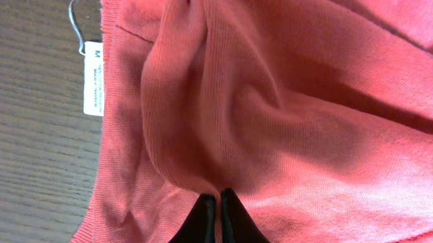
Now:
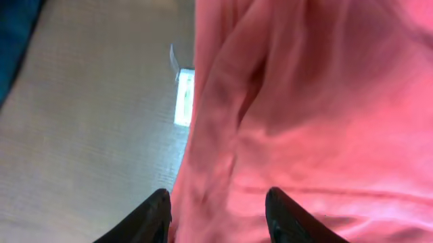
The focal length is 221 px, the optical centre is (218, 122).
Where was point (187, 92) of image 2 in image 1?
[97, 70]
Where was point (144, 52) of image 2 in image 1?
[30, 13]
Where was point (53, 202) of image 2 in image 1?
out of view
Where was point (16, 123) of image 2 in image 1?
out of view
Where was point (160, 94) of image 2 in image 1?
[60, 73]
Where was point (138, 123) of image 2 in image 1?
[32, 116]
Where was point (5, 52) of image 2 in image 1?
out of view
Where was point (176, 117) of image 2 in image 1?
[86, 106]
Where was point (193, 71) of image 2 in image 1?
[105, 41]
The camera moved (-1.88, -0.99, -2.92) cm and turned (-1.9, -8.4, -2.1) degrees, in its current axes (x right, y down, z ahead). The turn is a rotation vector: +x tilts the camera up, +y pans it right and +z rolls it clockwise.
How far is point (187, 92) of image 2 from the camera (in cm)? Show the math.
In image 1: (97, 70)
Lens distortion: small
With the camera's turn undone = (97, 70) rotated by (1.9, 8.4, 2.1) degrees = (137, 62)
Shift in x = 137 - 187 = -50 px
Pixels from centre = 137 - 218 = -81 px
Depth = (focal length * move right - pixels from centre * move ahead) / shift = (221 * (-1.88) - (-81) * (-2.92)) / (-50) = (-415.48 - 236.52) / (-50) = -652 / (-50) = 13.0 cm
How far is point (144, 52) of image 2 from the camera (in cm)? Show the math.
In image 1: (30, 13)
Lens distortion: small
With the camera's turn undone = (30, 13) rotated by (1.9, 8.4, 2.1) degrees = (81, 10)
Shift in x = 81 - 144 = -63 px
Pixels from centre = 81 - 218 = -137 px
Depth = (focal length * move right - pixels from centre * move ahead) / shift = (221 * (-1.88) - (-137) * (-2.92)) / (-63) = (-415.48 - 400.04) / (-63) = -815.52 / (-63) = 12.9 cm
